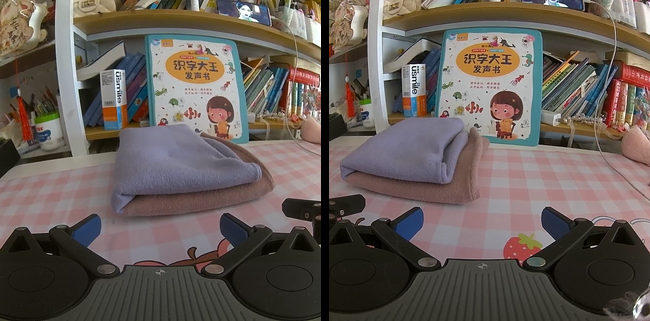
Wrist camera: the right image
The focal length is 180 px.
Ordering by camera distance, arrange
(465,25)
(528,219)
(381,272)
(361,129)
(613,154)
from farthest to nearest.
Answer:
(361,129), (465,25), (613,154), (528,219), (381,272)

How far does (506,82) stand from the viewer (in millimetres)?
381

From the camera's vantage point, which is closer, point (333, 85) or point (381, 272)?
point (381, 272)

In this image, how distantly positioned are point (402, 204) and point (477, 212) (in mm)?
96

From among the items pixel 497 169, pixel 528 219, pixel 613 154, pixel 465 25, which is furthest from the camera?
pixel 465 25

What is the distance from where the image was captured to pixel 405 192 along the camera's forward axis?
20.7 centimetres

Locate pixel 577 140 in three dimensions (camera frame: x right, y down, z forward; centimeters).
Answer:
(21.4, -4.9, 41.2)

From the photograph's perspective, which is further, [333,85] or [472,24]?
[333,85]

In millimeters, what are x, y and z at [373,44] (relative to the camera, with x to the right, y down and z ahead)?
(-295, -304, 337)

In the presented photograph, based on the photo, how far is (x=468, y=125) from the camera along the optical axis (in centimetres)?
40.3

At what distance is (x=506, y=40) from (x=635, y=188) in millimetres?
405

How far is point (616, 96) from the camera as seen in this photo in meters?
0.40

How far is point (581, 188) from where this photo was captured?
250mm

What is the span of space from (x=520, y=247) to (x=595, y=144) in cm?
35.7

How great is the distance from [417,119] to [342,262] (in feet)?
1.13

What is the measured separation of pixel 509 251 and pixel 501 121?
290 millimetres

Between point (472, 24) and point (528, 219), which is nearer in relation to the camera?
point (528, 219)

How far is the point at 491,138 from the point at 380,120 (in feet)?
1.02

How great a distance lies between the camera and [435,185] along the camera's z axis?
20.2 cm

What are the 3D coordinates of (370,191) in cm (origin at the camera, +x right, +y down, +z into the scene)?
(-17.2, 4.4, 22.5)

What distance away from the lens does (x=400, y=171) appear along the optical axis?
194 millimetres

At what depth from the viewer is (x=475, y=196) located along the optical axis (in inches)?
7.99

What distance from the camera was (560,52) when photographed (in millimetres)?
468
